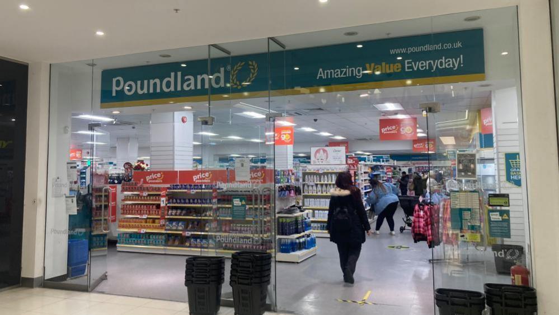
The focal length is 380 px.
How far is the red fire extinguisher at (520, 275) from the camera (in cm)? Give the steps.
Edges: (519, 264), (519, 285)
Actual size ≈ 20.3 cm
Apparent size = 285 − 264 = 21 px
Distance = focal length × actual size ÷ apparent size = 380 × 20.3 ÷ 21 = 367.3 cm
